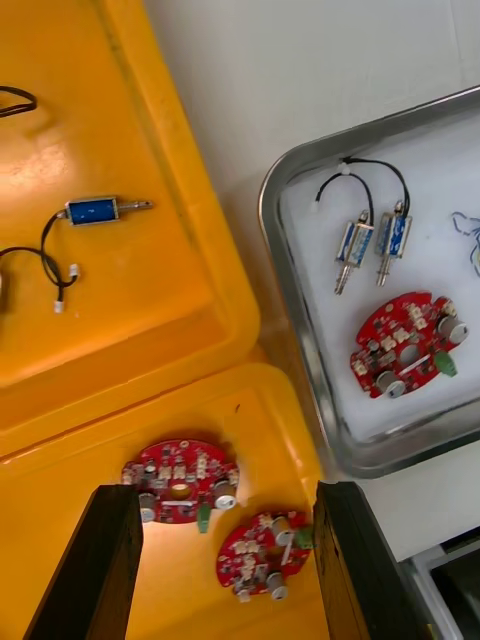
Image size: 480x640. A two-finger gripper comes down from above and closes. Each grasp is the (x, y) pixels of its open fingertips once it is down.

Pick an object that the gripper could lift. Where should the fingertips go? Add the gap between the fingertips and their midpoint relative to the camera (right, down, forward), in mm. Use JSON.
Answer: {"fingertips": [[321, 254], [365, 265]], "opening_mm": 35, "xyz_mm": [82, -37, 284]}

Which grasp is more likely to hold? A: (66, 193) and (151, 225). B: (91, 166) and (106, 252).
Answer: B

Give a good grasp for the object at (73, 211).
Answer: [[90, 181], [101, 239]]

